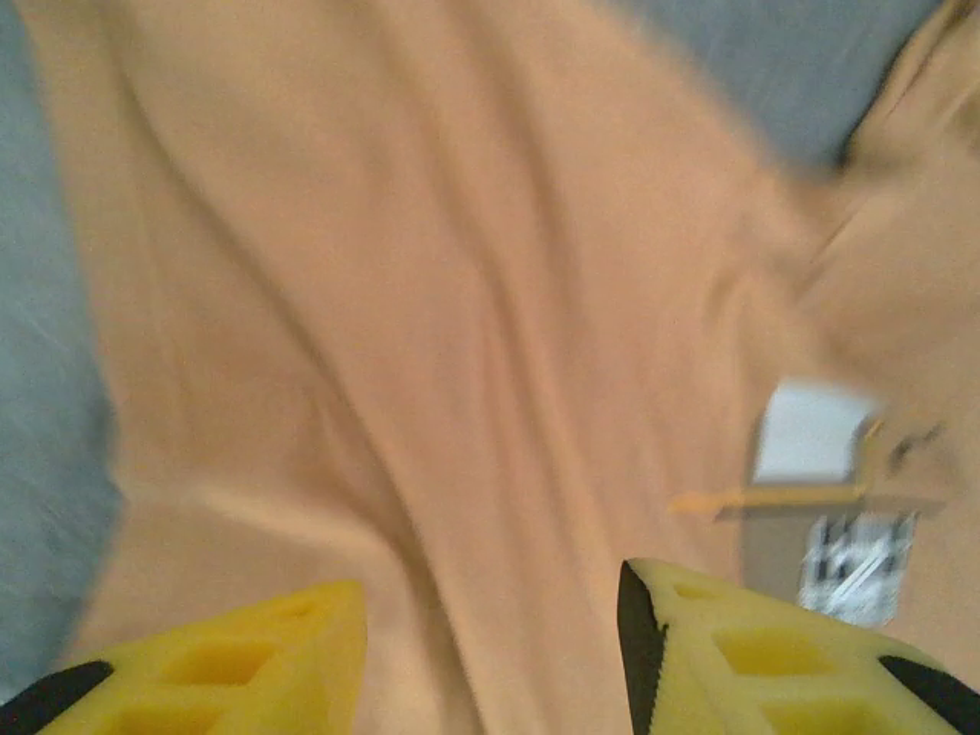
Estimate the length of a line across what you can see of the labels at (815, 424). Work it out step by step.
Physical size: about 4.6 cm
Edge pixels: (806, 485), (821, 385)
Apparent size = sqrt((821 - 806)^2 + (485 - 385)^2) = 101 px
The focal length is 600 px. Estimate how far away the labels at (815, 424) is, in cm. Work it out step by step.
Distance from the camera = focal length * physical size / apparent size = 600 * 4.6 / 101 = 27.3 cm
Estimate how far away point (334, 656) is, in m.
0.075
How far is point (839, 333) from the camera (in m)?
0.271
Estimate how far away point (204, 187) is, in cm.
15.8
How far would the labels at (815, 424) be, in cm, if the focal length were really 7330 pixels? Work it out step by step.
Distance from the camera = focal length * physical size / apparent size = 7330 * 4.6 / 101 = 333.8 cm
